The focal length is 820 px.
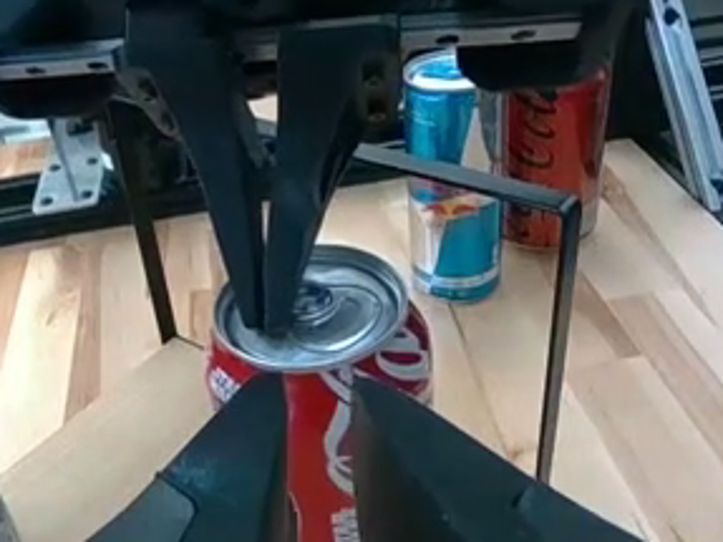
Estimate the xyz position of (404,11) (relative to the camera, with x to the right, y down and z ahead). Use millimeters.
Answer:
(11, -69, 221)

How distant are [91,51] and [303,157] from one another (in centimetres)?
7.3

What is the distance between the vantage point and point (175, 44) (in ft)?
0.673

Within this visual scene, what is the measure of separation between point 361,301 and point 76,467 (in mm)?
187

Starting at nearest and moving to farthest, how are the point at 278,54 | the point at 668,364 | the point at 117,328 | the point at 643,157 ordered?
the point at 278,54
the point at 668,364
the point at 117,328
the point at 643,157

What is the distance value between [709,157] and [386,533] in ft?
1.735

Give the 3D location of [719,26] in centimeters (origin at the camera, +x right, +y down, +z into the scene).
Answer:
(115.6, -80.3, 285.4)

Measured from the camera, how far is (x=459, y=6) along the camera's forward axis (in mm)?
218

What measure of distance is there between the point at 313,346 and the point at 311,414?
0.057 feet

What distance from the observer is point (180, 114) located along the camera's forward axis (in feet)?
0.688

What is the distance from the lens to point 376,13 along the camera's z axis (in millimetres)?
220

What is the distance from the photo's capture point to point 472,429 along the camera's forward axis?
0.411 m

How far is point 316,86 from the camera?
0.207 m

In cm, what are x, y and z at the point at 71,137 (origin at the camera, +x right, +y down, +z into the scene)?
(-24.1, -11.1, 65.1)

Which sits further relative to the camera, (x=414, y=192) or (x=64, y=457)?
(x=414, y=192)

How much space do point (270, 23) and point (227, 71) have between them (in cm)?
1.8

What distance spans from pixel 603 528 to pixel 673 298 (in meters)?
0.442

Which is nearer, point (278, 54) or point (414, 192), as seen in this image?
point (278, 54)

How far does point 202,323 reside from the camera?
19.31 inches

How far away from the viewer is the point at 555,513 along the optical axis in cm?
7.1

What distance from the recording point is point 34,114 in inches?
10.05

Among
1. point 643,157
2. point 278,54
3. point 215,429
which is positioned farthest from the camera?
point 643,157

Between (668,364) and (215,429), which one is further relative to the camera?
(668,364)
